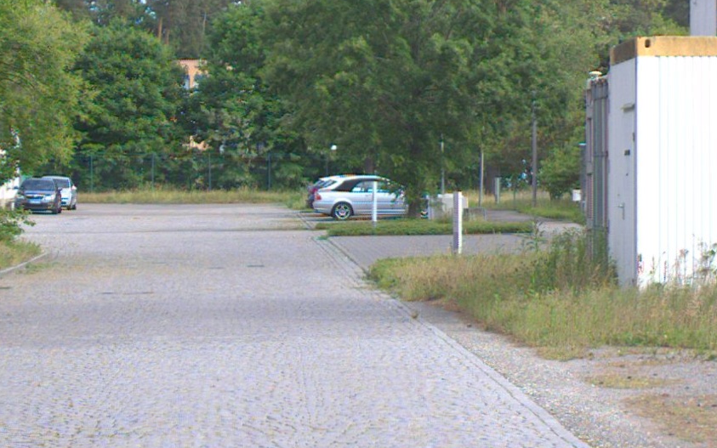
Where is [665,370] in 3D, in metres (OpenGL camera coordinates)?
(2.32, -1.10, -22.10)

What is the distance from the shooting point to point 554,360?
23519mm

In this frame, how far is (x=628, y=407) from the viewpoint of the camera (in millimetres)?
18811

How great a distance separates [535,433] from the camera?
17013 mm

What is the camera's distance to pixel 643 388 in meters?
20.4

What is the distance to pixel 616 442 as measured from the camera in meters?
16.3

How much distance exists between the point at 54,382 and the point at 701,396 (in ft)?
15.9

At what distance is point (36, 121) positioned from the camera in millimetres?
57244

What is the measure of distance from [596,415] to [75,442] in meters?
3.50

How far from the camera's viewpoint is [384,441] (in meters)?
16.3

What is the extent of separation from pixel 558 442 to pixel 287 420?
7.01ft

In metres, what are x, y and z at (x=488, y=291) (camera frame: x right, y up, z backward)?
(1.46, -0.75, -32.74)

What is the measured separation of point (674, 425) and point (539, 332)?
9.11m

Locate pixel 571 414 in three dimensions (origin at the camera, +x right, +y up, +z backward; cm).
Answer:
(131, -117, -1806)

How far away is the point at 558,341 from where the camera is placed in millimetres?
25510

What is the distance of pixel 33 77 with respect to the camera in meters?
55.6
